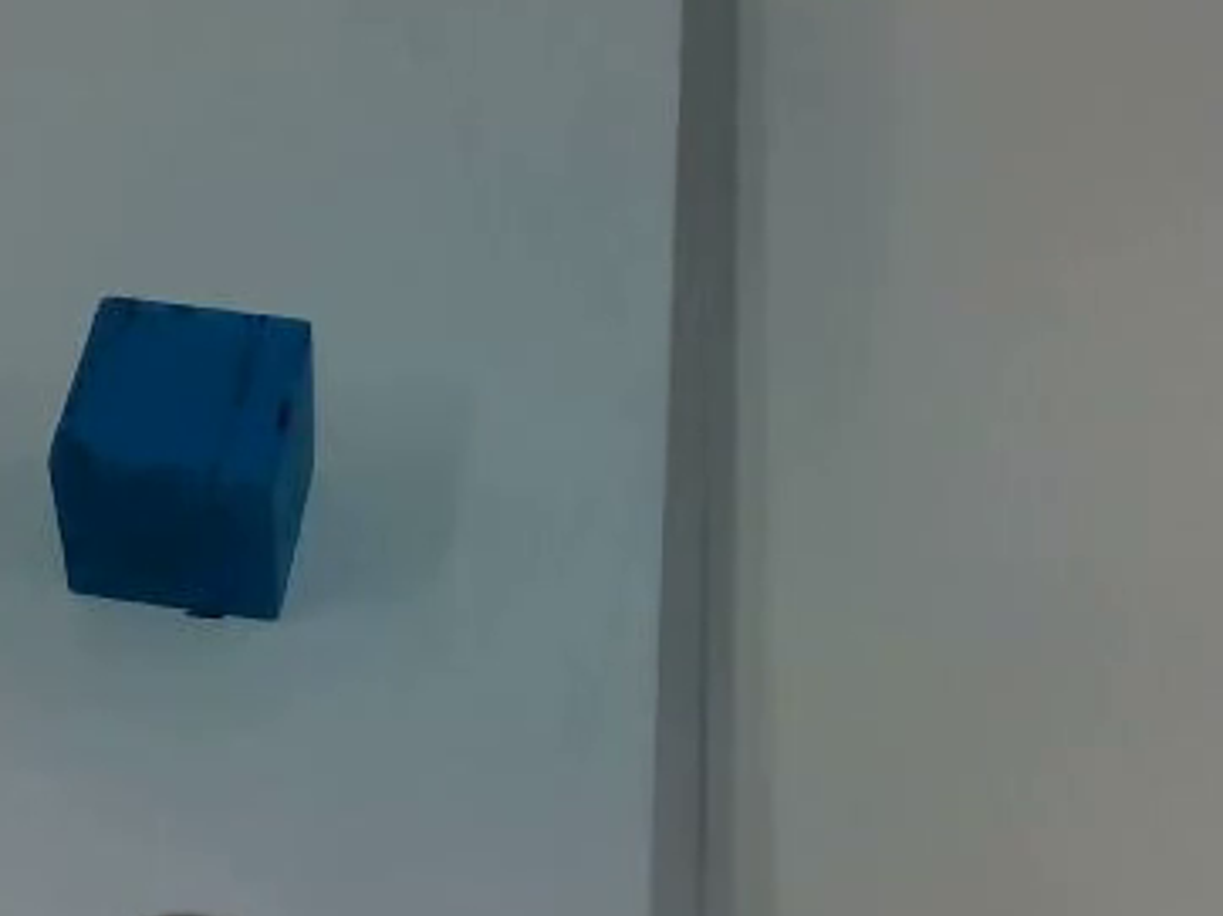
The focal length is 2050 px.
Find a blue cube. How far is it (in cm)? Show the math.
Location: (184, 441)
Opposite edges: (163, 603), (201, 308)
Size in the image = √((201 − 163)² + (603 − 308)²) = 297 px
True size ≈ 6.7 cm
Depth = focal length × true size / size in the image = 2050 × 6.7 / 297 = 46.2 cm
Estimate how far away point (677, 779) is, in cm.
44.0
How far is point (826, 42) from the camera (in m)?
0.609
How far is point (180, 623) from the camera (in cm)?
46.6
